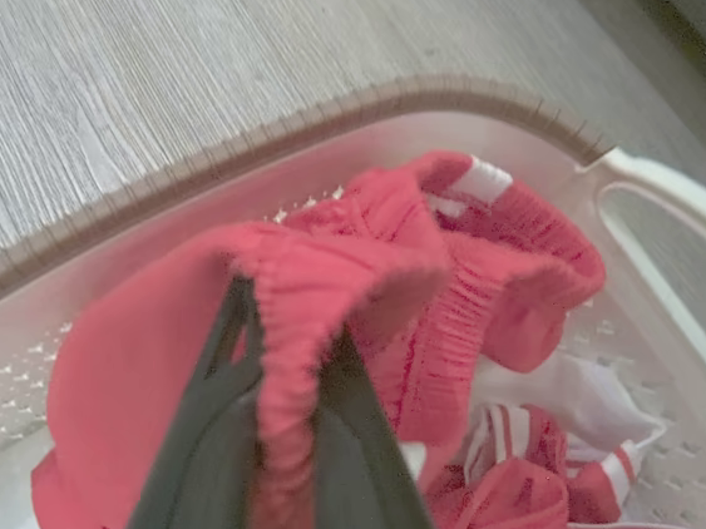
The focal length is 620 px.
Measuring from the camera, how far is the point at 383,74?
38.5 centimetres

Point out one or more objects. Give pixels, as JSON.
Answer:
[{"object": "clothing", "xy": [452, 278]}]

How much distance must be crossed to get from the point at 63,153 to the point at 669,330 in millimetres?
312

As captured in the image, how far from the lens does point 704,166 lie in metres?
0.402

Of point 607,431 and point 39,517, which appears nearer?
point 39,517

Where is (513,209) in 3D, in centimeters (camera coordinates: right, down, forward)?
(4.4, -1.6, 17.5)

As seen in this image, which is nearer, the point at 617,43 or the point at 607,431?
the point at 607,431

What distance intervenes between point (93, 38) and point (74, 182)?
0.321ft

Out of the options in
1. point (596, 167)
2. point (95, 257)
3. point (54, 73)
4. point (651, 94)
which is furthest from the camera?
point (651, 94)

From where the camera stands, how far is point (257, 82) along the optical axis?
36.9cm

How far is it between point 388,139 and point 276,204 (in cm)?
4.5

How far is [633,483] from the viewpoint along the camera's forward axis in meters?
0.262

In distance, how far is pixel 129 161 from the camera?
343 mm

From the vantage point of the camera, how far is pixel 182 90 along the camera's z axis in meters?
0.360

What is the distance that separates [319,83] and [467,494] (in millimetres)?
251

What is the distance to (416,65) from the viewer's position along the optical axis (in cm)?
39.0

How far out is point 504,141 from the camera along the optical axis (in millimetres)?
217

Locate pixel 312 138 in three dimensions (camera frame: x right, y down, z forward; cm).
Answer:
(-1.4, -4.2, 19.8)
